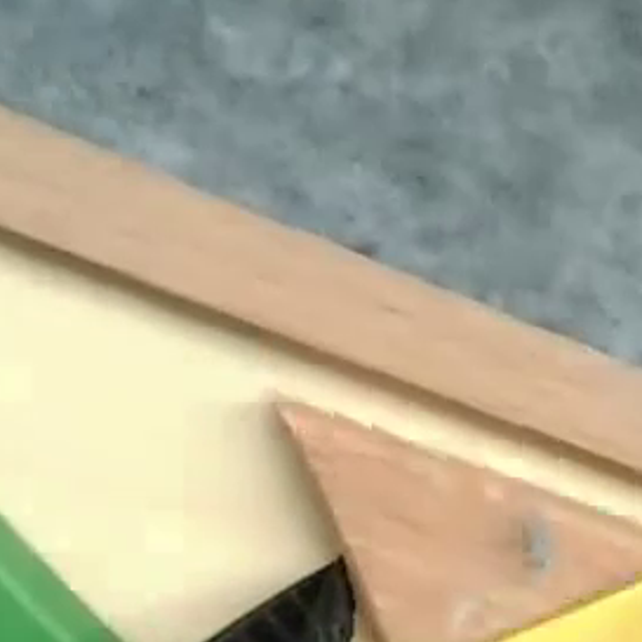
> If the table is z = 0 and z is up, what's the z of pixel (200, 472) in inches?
0.0
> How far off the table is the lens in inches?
4.5
